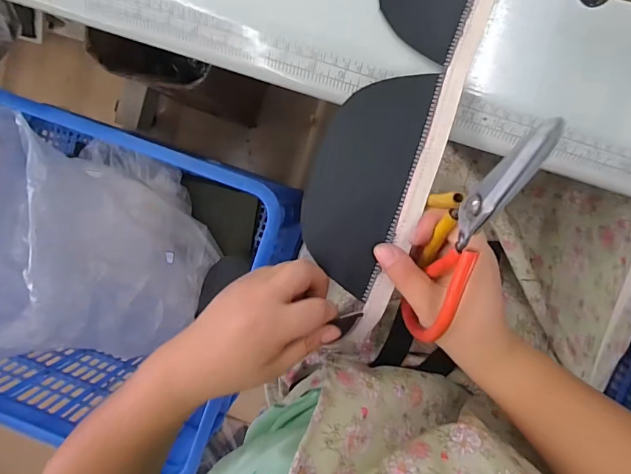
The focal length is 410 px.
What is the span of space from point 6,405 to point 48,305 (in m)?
0.147

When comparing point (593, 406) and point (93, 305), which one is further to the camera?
point (93, 305)

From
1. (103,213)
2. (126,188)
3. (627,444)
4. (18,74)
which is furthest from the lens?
(18,74)

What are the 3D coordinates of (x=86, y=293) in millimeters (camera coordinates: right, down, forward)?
(-346, 85, 625)

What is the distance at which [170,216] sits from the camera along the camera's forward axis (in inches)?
30.23

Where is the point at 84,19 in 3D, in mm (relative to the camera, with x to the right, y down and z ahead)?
(-201, -189, 359)

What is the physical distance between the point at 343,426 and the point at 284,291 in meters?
0.100

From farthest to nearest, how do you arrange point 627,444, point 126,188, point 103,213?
point 126,188
point 103,213
point 627,444

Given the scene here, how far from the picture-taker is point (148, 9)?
1.117ft

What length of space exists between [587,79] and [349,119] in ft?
0.588

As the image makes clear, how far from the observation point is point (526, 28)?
31.0 cm

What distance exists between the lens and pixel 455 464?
0.870 feet

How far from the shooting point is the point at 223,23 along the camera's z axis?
1.094 ft

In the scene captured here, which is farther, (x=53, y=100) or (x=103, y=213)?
(x=53, y=100)

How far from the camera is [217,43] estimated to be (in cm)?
34.0

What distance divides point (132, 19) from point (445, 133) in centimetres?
27.3

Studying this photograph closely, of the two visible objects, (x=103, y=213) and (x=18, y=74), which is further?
(x=18, y=74)

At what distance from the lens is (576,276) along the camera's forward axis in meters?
0.467

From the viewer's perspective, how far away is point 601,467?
0.282 m

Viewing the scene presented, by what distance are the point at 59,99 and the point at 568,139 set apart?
119.2 cm

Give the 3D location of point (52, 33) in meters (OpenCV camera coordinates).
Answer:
(-0.655, -0.507, 1.033)

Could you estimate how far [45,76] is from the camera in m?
1.056

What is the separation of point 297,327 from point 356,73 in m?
0.203
